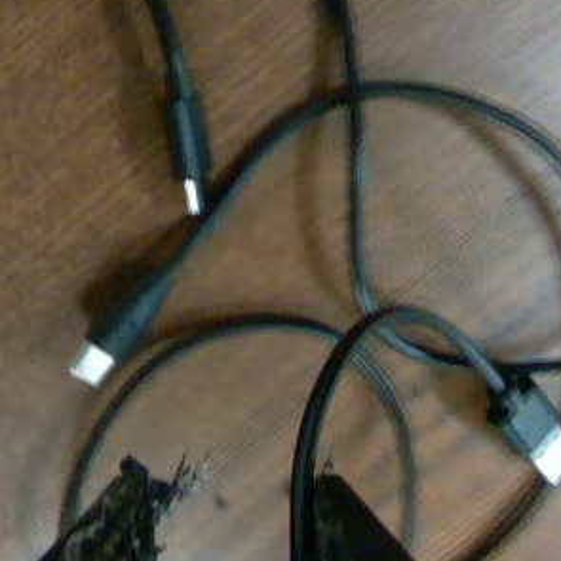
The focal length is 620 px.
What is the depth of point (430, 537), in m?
0.168
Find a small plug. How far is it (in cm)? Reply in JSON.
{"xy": [523, 415], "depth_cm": 15.5}
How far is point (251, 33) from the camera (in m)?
0.127
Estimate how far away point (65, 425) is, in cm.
14.5
